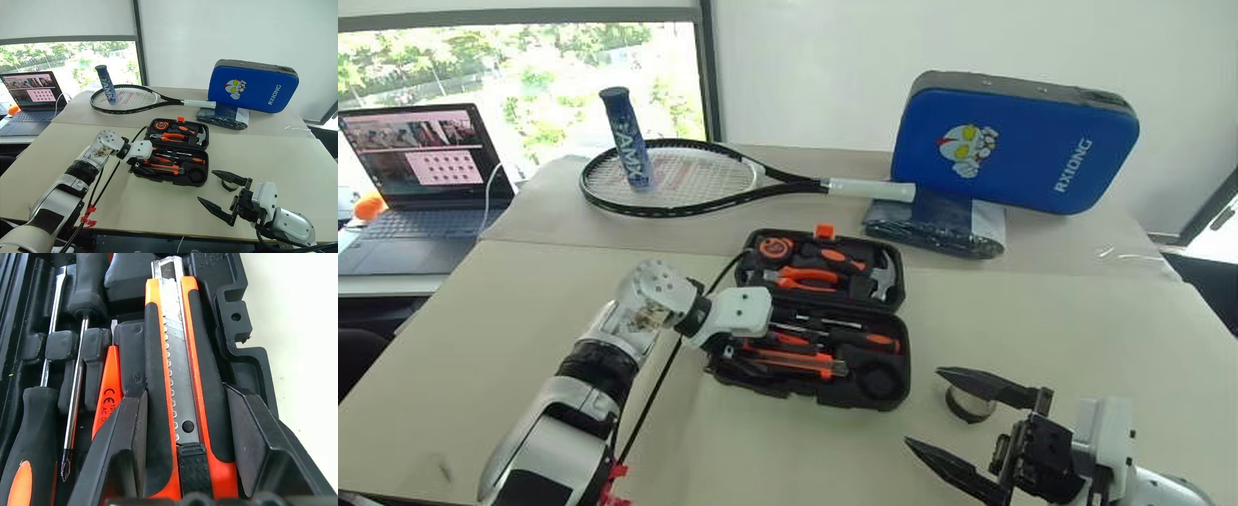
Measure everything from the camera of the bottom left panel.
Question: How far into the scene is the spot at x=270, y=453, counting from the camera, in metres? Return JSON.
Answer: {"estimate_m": 0.057}

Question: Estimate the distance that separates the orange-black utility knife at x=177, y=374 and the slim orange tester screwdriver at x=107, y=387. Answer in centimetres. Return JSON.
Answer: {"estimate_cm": 4.1}

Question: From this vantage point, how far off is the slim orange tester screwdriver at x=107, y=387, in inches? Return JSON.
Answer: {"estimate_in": 4.4}

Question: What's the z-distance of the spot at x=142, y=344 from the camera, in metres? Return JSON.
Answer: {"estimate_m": 0.116}

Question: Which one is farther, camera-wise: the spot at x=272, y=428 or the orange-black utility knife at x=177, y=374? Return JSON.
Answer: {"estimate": "orange-black utility knife at x=177, y=374"}

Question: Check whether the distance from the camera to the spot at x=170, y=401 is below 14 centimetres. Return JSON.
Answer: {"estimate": true}

